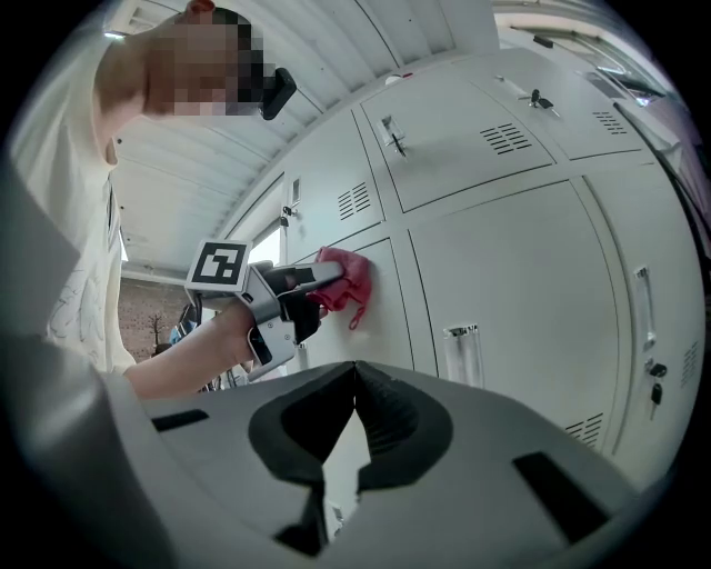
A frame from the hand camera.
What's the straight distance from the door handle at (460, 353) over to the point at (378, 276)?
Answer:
Approx. 15.7 centimetres.
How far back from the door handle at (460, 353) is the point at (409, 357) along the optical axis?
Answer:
Approx. 3.5 centimetres.
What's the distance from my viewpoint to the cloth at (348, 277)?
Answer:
Approx. 24.2 centimetres.
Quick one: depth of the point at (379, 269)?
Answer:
Approx. 25.8 centimetres.
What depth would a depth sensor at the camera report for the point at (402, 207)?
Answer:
Approx. 25.0 centimetres.
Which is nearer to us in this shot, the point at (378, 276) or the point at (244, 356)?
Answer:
The point at (244, 356).
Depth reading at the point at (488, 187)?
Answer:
Approx. 17.9 centimetres.
